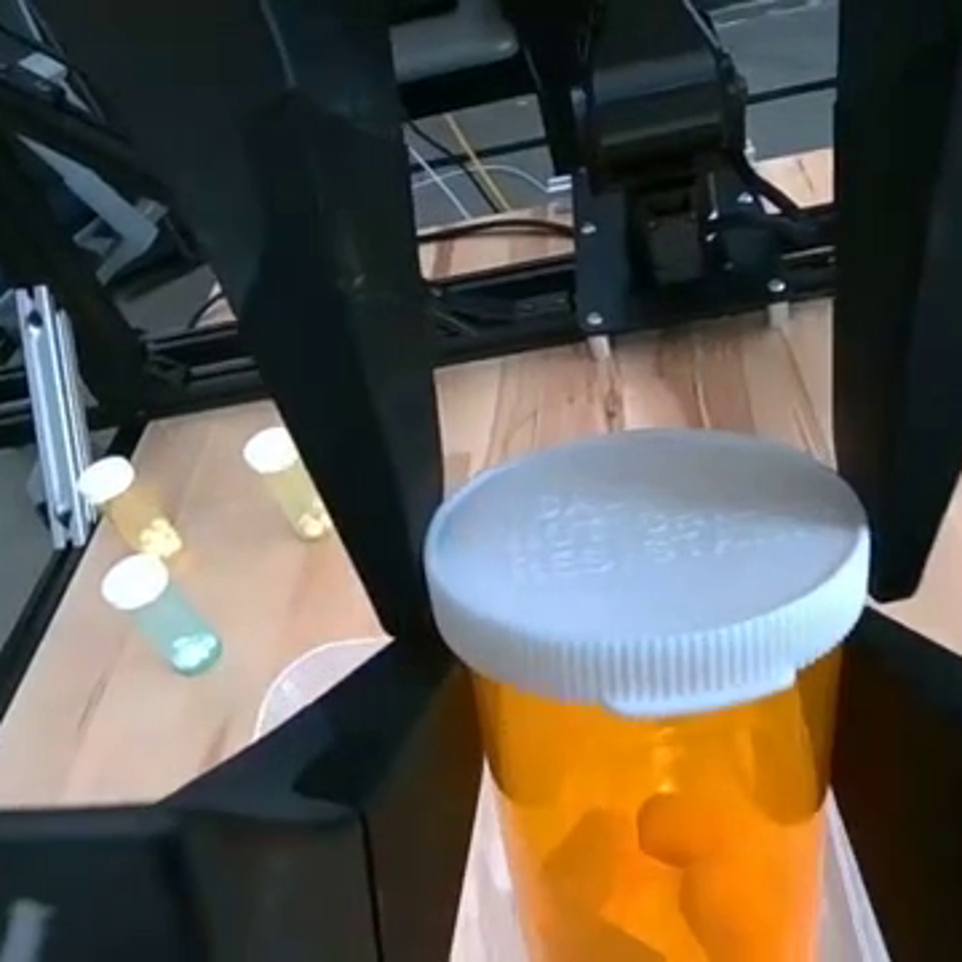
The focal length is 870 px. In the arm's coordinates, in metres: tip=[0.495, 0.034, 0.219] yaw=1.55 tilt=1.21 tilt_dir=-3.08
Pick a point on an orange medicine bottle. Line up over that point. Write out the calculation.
Orange medicine bottle: pixel (650, 557)
Going straight down, the gripper lands at: (660, 626)
Gap right in the image ≈ 0.002 m
Gap up in the image ≈ -0.013 m (as if seen from straight overhead; perspective puts the point's pixel above the landing spot)
Image right, in the arm's axes = (cos(yaw), sin(yaw)) = (cos(1.55), sin(1.55)) = (0.021, 1.000)
Image up, in the arm's axes = (-sin(yaw), cos(yaw)) = (-1.000, 0.021)
Move = gap right × image right + gap up × image up = 0.002 × (0.021, 1.000) + (-0.013) × (-1.000, 0.021) = (0.013, 0.002) m
Goal = tip + move = (0.495, 0.034) + (0.013, 0.002) = (0.508, 0.036) m
Length of the move = √(0.013² + 0.002²) = 0.013 m
Lined up to begin with (within 0.02 m)? 0.013 < 0.02, so yes
